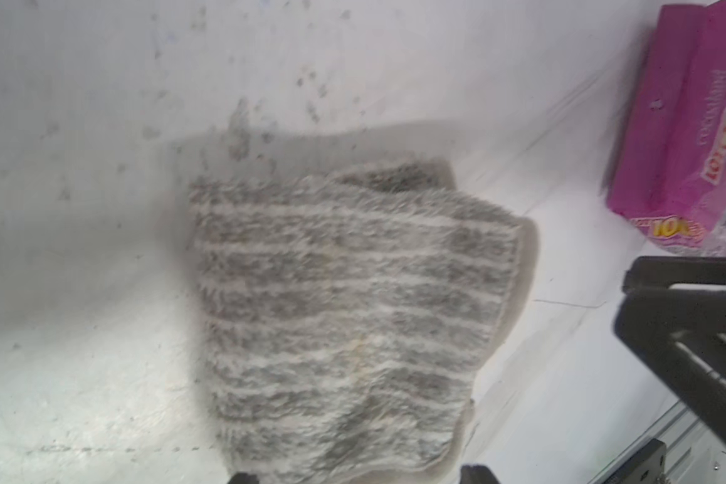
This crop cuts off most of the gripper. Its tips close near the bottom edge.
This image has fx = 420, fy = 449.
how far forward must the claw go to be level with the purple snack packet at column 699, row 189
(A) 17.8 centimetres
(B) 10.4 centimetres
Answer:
(A)
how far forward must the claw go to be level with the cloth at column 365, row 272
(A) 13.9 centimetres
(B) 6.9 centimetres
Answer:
(B)
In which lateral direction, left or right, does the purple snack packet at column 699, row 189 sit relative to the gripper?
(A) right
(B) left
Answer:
(A)
